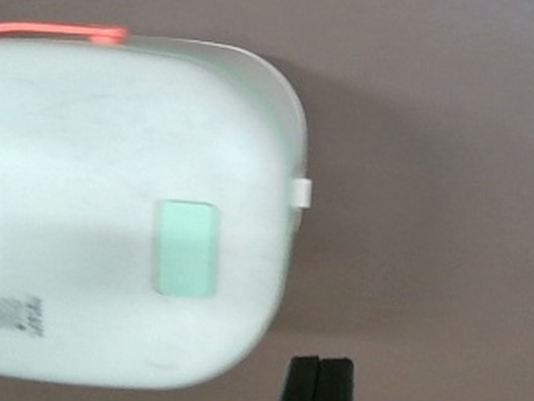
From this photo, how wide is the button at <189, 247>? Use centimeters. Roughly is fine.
3 centimetres.

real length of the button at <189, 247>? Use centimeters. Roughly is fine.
4 centimetres.

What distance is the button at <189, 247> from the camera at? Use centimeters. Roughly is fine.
29 centimetres.

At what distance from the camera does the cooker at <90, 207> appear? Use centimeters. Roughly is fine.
29 centimetres.

